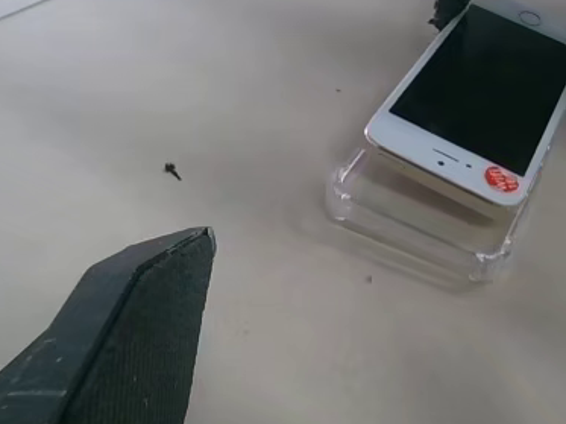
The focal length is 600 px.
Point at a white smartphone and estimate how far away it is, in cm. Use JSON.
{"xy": [468, 125], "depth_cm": 19.5}
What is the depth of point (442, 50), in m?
0.221
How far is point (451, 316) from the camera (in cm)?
15.6
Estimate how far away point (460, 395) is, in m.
0.139
